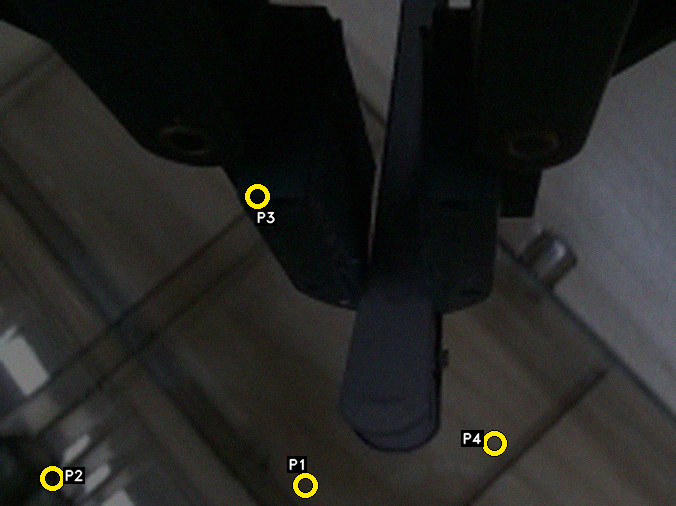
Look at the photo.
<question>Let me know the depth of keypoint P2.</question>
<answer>The distance between the lens and keypoint P2 is 10.8cm.</answer>
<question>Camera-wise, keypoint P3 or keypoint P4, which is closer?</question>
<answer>In the comparison between keypoint P3 and keypoint P4, the closer to the camera is keypoint P3.</answer>
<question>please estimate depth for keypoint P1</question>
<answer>The distance between the lens and keypoint P1 is 15.0cm.</answer>
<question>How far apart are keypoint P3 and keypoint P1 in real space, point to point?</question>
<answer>From keypoint P3 to keypoint P1 it is 9.1cm.</answer>
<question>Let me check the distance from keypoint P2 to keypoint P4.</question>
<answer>The 3D distance between keypoint P2 and keypoint P4 comes to 8.2cm.</answer>
